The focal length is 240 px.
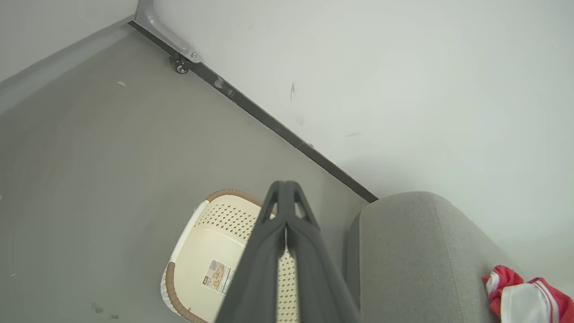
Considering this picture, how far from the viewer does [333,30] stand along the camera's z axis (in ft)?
2.103

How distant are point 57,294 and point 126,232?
13.8 centimetres

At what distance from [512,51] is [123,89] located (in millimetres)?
1021

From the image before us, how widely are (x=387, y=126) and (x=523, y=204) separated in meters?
0.658

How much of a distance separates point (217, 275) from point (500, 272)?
619 mm

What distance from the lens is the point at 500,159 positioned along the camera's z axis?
784 millimetres

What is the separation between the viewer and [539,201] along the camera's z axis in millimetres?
859

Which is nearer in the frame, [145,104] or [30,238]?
[30,238]

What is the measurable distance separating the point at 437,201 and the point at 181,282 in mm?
656

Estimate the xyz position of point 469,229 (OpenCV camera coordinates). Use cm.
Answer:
(48.1, 18.1, 61.1)

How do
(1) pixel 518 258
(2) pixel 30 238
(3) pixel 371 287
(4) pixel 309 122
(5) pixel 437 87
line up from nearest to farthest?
(2) pixel 30 238
(3) pixel 371 287
(5) pixel 437 87
(4) pixel 309 122
(1) pixel 518 258

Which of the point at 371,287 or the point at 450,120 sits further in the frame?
the point at 450,120

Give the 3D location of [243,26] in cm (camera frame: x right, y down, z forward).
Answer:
(-12.7, -39.7, 68.3)

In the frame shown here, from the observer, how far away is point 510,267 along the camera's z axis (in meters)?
0.671

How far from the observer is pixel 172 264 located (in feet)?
1.134

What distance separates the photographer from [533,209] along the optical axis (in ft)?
2.929

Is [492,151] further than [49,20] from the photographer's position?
Yes

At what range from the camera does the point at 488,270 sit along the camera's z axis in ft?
1.755

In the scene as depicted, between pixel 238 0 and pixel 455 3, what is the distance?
0.553 metres

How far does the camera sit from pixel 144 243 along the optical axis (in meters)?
0.487

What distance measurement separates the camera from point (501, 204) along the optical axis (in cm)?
91.9

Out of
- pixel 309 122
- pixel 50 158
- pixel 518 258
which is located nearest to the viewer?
pixel 50 158

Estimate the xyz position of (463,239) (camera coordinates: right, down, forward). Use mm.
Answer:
(431, 190, 567)
